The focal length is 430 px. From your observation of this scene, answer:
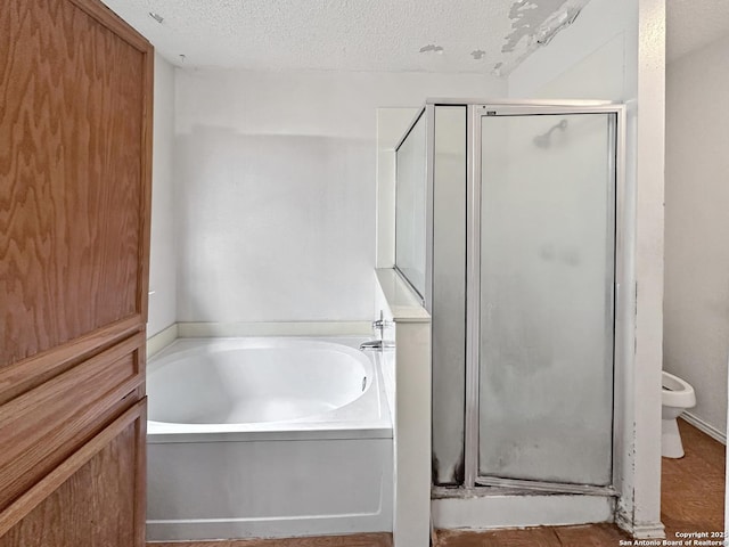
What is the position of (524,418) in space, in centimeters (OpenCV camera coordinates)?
(64, 58, 172)

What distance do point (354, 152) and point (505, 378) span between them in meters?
1.78

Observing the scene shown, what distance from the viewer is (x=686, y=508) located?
178cm

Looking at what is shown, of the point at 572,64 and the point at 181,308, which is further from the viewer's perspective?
the point at 181,308

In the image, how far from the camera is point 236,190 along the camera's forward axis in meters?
2.82

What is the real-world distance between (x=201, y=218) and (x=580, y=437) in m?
2.44

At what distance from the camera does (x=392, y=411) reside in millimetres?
1696

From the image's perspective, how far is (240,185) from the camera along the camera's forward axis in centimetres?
282

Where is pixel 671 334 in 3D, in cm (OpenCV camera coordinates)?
(205, 41, 287)

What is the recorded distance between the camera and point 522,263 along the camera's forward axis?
1687 mm

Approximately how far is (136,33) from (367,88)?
6.79 feet

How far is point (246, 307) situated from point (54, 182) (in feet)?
7.26

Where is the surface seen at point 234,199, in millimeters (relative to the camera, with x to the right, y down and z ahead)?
(-857, -483, 2824)

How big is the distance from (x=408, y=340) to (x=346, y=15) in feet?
5.21

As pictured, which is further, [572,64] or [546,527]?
[572,64]

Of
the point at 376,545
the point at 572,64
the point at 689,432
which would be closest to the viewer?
the point at 376,545

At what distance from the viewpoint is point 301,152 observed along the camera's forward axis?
112 inches

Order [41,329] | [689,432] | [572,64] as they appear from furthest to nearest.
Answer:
[689,432], [572,64], [41,329]

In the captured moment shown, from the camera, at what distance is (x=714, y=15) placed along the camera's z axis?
87.0 inches

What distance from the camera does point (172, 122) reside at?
2.76m

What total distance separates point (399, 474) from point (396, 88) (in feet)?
7.64

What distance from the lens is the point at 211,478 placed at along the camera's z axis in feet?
5.33

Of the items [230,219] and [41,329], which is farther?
[230,219]
